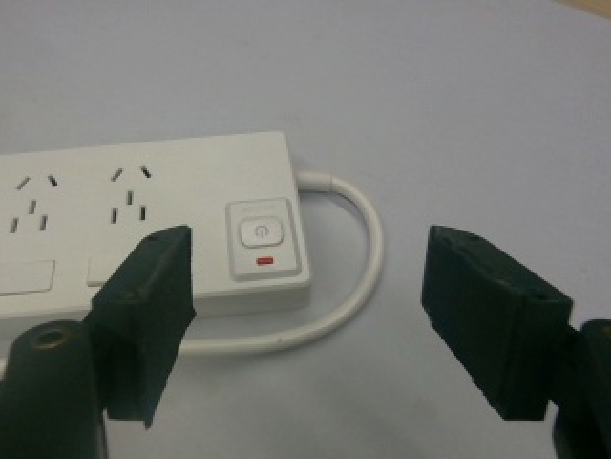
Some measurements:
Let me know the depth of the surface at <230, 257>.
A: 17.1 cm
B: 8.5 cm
A: 17.1 cm

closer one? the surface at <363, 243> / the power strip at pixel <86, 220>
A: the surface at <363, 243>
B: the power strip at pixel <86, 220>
B: the power strip at pixel <86, 220>

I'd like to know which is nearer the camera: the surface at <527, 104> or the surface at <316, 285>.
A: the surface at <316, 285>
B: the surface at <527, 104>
A: the surface at <316, 285>

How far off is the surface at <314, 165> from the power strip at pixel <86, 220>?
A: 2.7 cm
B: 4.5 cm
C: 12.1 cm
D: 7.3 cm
C: 12.1 cm

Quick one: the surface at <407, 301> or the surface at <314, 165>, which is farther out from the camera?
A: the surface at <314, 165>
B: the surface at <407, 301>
A: the surface at <314, 165>

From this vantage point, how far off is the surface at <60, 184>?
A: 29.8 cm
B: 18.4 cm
B: 18.4 cm

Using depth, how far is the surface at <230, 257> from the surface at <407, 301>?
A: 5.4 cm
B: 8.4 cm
B: 8.4 cm

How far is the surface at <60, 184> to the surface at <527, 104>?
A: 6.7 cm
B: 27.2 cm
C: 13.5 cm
B: 27.2 cm

